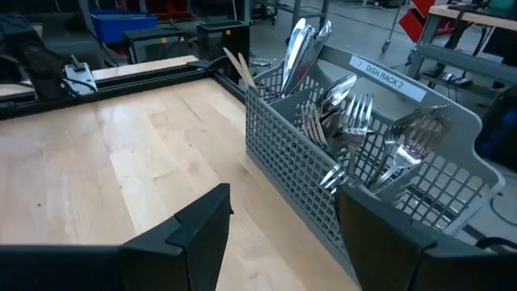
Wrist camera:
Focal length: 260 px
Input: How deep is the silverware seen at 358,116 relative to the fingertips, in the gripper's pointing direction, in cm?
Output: 21 centimetres
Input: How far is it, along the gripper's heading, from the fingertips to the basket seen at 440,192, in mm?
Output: 141 millimetres
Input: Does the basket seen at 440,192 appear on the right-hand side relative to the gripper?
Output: Yep
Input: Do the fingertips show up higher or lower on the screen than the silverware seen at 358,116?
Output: Lower
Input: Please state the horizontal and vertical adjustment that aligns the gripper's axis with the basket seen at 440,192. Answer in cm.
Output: 18 centimetres to the right, then 8 centimetres down
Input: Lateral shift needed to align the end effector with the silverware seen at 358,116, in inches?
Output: 4 inches to the right
